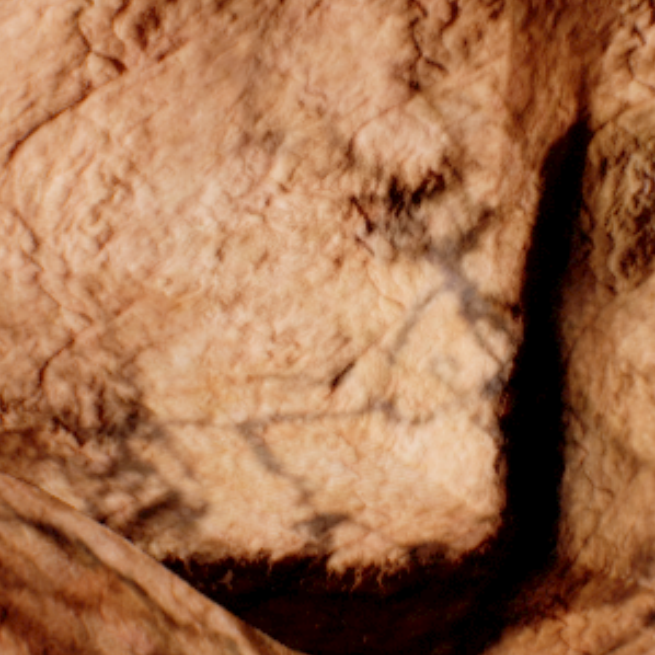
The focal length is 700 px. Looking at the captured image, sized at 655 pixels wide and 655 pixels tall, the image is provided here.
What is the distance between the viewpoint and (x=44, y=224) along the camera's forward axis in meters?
2.33

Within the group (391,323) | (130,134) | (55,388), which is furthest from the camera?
(55,388)

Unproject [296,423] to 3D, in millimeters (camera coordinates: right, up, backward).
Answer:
(-95, -328, -2500)

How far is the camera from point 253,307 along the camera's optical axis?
237cm

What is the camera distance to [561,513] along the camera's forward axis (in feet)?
8.86

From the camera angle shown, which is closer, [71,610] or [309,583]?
[71,610]

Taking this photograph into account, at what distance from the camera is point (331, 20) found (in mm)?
2280

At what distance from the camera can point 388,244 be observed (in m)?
2.42

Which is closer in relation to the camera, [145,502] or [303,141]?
[303,141]

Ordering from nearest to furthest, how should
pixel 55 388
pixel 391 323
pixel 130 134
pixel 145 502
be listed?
1. pixel 130 134
2. pixel 391 323
3. pixel 55 388
4. pixel 145 502

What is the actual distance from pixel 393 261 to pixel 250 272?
0.49m

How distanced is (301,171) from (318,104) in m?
0.24

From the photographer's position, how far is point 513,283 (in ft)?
8.44

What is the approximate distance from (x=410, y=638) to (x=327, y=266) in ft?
5.29

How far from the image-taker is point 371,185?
2386 mm

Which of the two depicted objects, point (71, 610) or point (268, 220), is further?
point (71, 610)

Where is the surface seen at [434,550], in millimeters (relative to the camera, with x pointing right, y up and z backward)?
(421, -841, -2707)

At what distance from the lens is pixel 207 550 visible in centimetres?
294

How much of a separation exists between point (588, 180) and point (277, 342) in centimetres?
143

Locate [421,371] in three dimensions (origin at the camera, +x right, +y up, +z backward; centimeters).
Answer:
(34, -15, -249)

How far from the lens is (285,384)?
2430 mm

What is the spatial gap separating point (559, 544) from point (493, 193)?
136 centimetres

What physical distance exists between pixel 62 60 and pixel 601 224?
2087 mm
